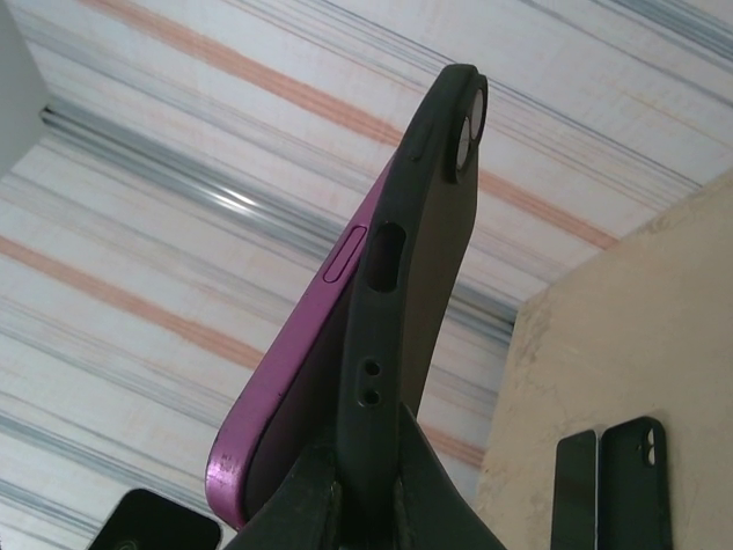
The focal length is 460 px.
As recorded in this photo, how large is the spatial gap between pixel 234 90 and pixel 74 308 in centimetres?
43.1

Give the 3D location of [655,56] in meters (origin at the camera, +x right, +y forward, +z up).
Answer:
(0.262, 0.411, 0.198)

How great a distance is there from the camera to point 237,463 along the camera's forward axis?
0.271 feet

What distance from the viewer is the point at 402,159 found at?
10.4cm

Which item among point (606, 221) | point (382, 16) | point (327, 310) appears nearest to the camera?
point (327, 310)

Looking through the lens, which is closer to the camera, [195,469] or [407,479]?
[407,479]

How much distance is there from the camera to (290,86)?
0.599 metres

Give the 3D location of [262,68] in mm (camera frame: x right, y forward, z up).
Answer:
(-136, 591, 269)

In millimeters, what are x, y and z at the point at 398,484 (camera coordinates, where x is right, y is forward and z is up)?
(5, 69, -32)

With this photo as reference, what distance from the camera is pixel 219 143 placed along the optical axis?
758 mm

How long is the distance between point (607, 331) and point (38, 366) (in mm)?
801

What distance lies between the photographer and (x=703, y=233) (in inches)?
18.43

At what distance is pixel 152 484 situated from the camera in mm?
655

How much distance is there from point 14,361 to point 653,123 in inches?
35.27

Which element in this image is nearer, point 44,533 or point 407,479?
point 407,479

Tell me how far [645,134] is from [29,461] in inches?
34.71

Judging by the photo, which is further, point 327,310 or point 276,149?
point 276,149

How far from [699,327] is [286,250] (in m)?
0.631

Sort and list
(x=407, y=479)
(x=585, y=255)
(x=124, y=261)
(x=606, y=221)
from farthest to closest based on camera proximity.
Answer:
(x=124, y=261), (x=585, y=255), (x=606, y=221), (x=407, y=479)

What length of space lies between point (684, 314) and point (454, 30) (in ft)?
1.187

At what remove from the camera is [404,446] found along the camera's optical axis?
0.076 meters

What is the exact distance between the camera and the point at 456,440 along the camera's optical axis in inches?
30.66

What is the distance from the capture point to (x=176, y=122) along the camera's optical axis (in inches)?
29.54
